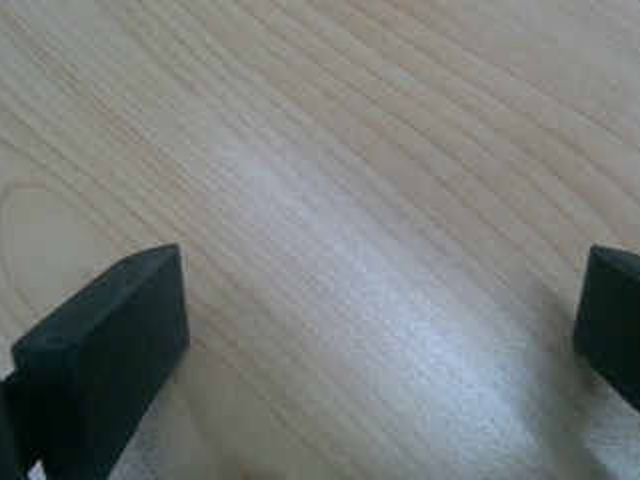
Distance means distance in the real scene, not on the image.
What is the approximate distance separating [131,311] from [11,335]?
0.179 feet

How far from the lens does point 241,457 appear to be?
89 millimetres

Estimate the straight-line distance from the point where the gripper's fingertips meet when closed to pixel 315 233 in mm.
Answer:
18

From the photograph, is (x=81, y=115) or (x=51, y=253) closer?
(x=51, y=253)

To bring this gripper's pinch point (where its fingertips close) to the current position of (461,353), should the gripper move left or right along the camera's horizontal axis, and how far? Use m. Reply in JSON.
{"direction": "right", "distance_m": 0.017}

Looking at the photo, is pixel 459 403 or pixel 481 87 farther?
pixel 481 87

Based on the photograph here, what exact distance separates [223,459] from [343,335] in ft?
0.116

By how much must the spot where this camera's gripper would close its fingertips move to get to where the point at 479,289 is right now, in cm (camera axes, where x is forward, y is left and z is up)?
(-0.9, -2.4, -0.5)

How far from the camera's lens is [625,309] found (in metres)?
0.070

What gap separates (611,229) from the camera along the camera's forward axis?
4.25 inches

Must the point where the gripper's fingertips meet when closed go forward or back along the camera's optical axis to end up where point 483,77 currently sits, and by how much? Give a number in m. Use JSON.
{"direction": "forward", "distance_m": 0.023}

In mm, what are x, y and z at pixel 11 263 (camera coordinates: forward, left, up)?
(112, 77, -6)

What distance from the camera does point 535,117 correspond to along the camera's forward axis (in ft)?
0.413

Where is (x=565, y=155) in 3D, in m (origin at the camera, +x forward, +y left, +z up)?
(0.119, -0.069, 0.024)

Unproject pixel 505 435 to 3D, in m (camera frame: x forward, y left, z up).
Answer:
(0.088, -0.038, -0.041)

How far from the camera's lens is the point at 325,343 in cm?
9.9

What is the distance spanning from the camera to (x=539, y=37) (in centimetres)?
14.2

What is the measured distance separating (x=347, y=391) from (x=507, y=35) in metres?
0.127

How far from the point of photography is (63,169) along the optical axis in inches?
4.91

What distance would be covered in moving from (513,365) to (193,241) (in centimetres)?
8.2

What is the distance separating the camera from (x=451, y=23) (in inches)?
5.78

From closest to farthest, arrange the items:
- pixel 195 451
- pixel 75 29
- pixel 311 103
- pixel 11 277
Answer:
pixel 195 451 → pixel 11 277 → pixel 311 103 → pixel 75 29

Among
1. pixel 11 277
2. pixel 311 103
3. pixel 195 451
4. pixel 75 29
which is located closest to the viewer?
pixel 195 451

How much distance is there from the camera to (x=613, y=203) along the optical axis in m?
0.112

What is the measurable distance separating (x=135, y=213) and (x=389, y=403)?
0.080m

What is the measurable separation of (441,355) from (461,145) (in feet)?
0.199

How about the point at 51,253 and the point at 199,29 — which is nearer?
the point at 51,253
